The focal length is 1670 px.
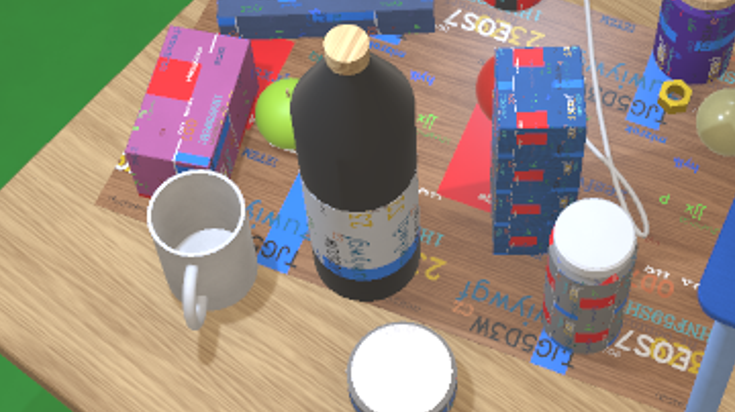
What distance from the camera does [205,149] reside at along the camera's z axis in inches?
52.66

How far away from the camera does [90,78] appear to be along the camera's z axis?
236.6cm

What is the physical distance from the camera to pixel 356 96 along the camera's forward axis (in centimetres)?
112.0

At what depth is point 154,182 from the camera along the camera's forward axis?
1.377 metres
